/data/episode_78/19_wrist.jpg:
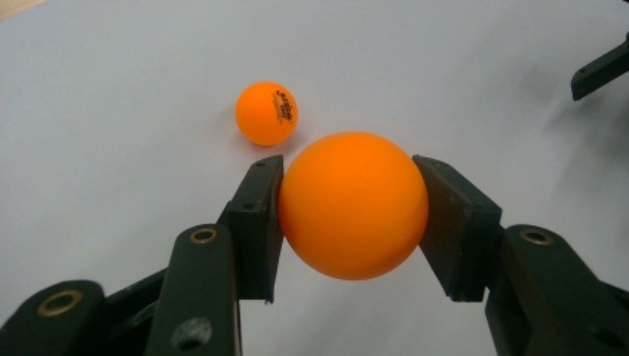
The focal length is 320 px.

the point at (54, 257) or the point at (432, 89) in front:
the point at (54, 257)
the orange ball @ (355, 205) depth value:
7.9 cm
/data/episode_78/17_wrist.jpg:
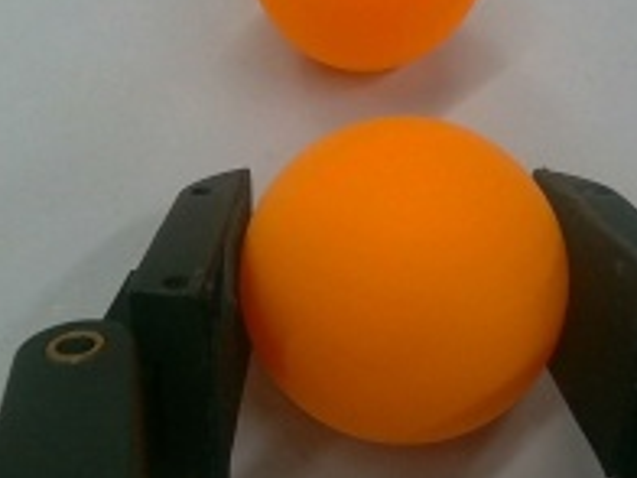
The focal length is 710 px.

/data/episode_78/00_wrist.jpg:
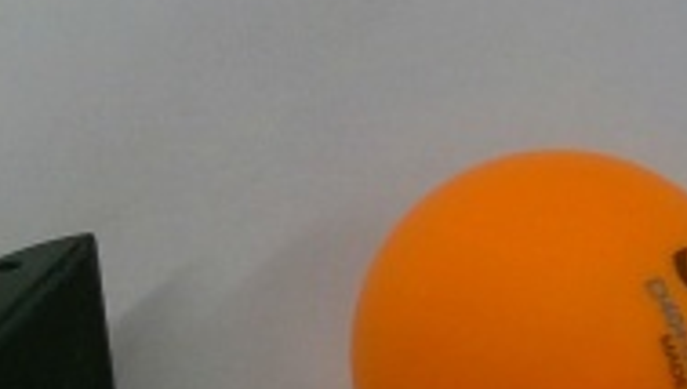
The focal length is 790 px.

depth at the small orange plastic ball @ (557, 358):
6.1 cm
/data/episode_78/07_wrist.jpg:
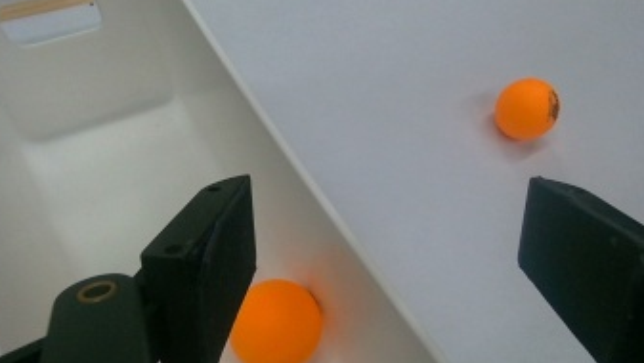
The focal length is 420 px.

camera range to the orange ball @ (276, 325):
17.2 cm
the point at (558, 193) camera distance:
8.7 cm
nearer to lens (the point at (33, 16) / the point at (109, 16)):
the point at (109, 16)
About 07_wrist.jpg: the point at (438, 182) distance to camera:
25.9 cm
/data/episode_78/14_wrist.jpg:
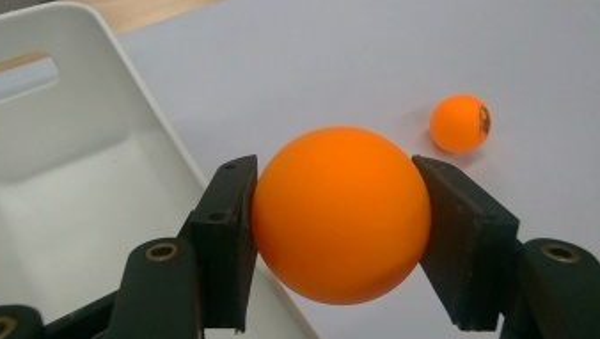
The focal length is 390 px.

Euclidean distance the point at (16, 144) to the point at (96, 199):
5.3 cm
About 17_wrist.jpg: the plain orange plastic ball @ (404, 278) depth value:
7.4 cm
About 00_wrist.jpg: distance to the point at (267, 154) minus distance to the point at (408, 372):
4.7 cm
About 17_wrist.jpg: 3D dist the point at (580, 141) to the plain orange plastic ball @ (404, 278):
6.5 cm
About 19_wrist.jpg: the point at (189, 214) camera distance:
19.1 cm
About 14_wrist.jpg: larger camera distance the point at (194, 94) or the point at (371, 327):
the point at (194, 94)
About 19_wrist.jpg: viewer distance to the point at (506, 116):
25.4 cm
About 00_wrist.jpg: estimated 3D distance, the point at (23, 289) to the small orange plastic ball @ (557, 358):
5.0 cm
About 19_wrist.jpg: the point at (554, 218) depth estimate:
21.2 cm
